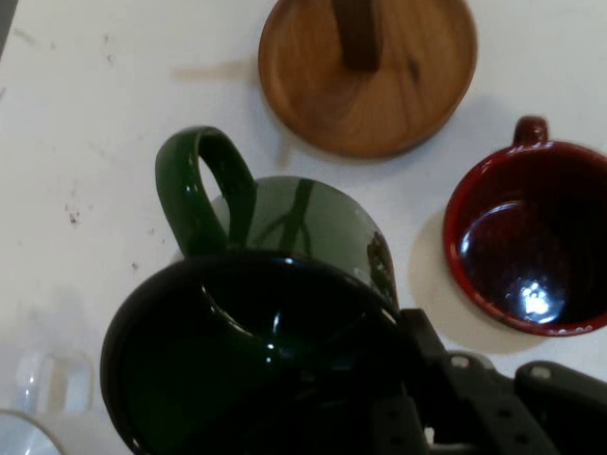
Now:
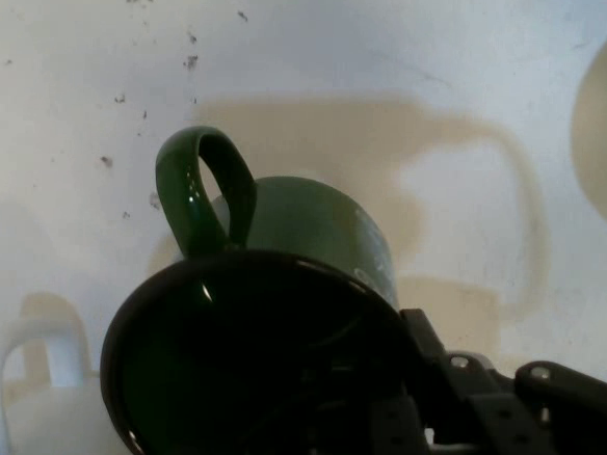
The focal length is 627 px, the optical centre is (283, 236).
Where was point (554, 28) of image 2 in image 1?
[397, 211]
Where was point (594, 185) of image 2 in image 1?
[421, 300]
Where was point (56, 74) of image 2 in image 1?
[117, 214]
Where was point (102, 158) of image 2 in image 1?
[132, 264]
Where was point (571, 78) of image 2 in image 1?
[407, 238]
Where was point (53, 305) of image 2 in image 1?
[78, 358]
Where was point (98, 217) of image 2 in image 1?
[121, 300]
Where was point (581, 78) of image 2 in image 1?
[412, 238]
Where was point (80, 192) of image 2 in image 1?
[114, 284]
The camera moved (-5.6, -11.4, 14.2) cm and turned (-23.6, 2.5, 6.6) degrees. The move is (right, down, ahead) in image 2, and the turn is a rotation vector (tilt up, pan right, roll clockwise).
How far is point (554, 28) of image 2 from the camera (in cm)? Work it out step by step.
In image 1: (397, 211)
Lens distortion: small
Corrected for the turn = (397, 211) rotated by (23.6, -2.5, -6.6) degrees = (360, -80)
Disparity in x = 360 - 554 = -194 px
Pixels from centre = 360 - 283 = 77 px
Depth = (focal length * move right - pixels from centre * move ahead) / disparity = (627 * (-5.6) - 77 * 14.2) / (-194) = (-3511.2 - 1093.4) / (-194) = -4604.6 / (-194) = 23.7 cm
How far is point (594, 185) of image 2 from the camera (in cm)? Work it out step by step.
In image 1: (421, 300)
Lens distortion: small
Corrected for the turn = (421, 300) rotated by (23.6, -2.5, -6.6) degrees = (390, 20)
Disparity in x = 390 - 594 = -204 px
Pixels from centre = 390 - 283 = 107 px
Depth = (focal length * move right - pixels from centre * move ahead) / disparity = (627 * (-5.6) - 107 * 14.2) / (-204) = (-3511.2 - 1519.4) / (-204) = -5030.6 / (-204) = 24.7 cm
